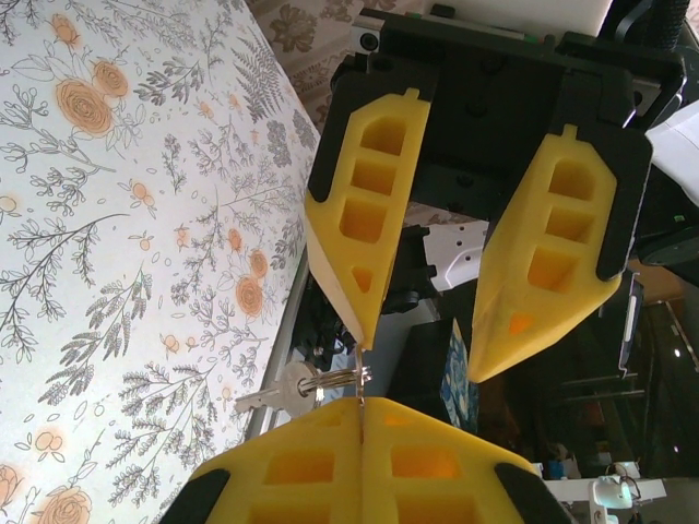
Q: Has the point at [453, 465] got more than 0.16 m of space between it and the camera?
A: no
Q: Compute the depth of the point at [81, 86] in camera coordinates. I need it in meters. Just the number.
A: 0.296
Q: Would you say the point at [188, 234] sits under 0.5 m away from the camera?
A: yes
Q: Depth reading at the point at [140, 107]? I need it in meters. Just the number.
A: 0.340
